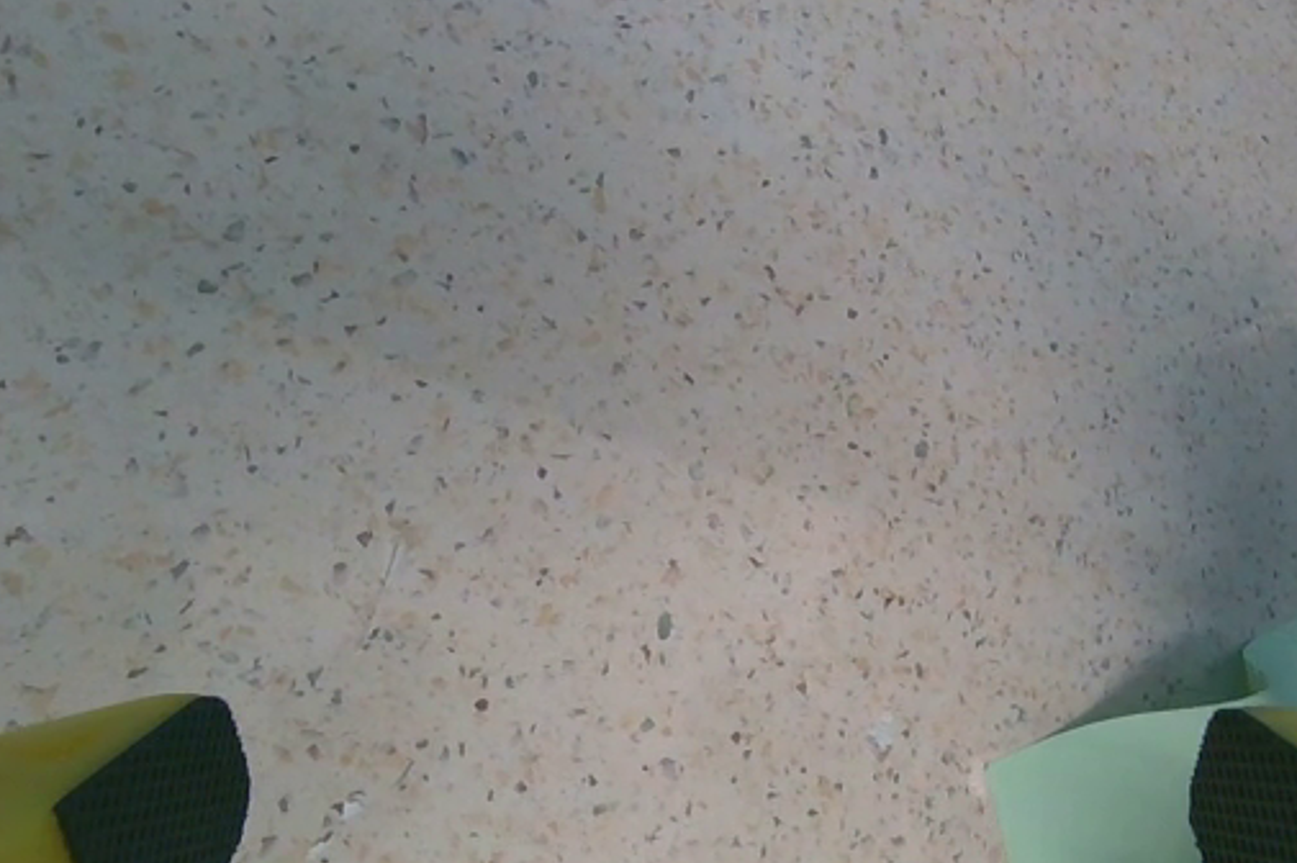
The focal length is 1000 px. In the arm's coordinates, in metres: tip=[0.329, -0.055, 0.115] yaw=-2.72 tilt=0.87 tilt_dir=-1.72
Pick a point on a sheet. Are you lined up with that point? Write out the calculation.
Sheet: at (1115, 846)
Spot straight below the gripper: (404, 682)
Error right in the image ≈ 0.192 m
Error up in the image ≈ -0.048 m
Image right, in the arm's axes = (cos(yaw), sin(yaw)) = (cos(-2.72), sin(-2.72)) = (-0.912, -0.409)
Image up, in the arm's axes = (-sin(yaw), cos(yaw)) = (0.409, -0.912)
Move = error right × image right + error up × image up = 0.192 × (-0.912, -0.409) + (-0.048) × (0.409, -0.912) = (-0.195, -0.035) m
Goal = tip + move = (0.329, -0.055) + (-0.195, -0.035) = (0.134, -0.090) m
Distance to move = √((-0.195)² + (-0.035)²) = 0.198 m
Lined up (within 0.02 m)? 0.198 ≥ 0.02, so no
